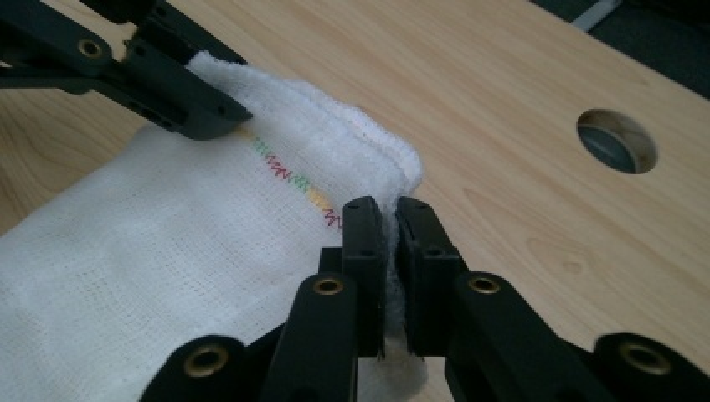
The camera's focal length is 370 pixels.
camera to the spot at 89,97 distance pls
0.191m or so.
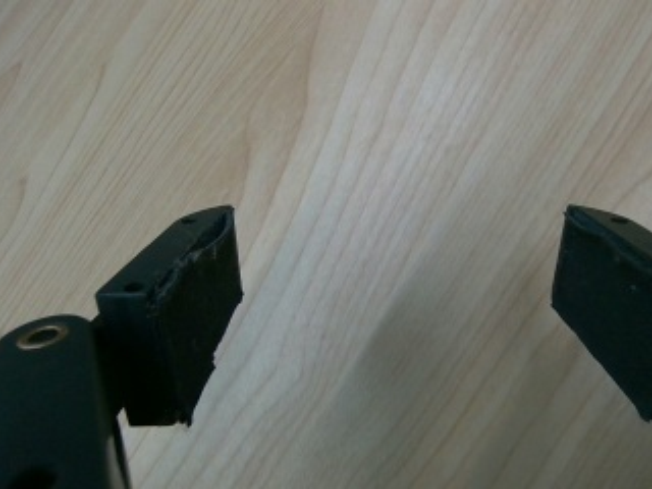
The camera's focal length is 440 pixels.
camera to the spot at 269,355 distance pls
0.140m or so.
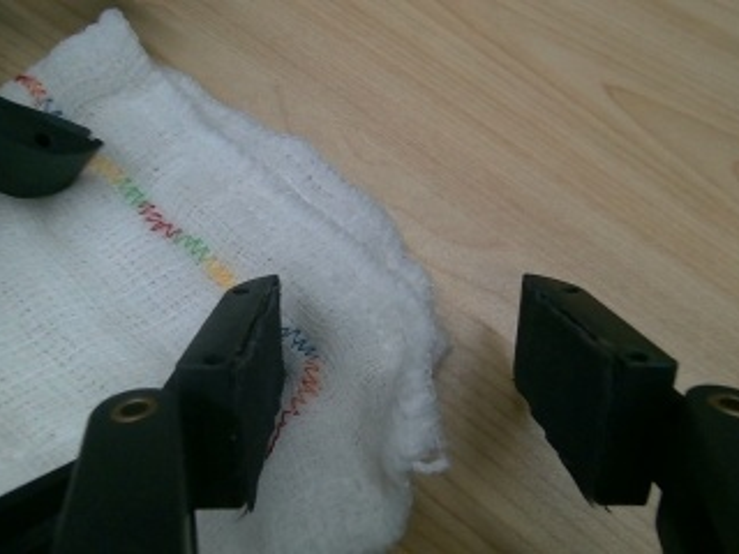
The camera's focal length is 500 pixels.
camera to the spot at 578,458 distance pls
0.074m or so.
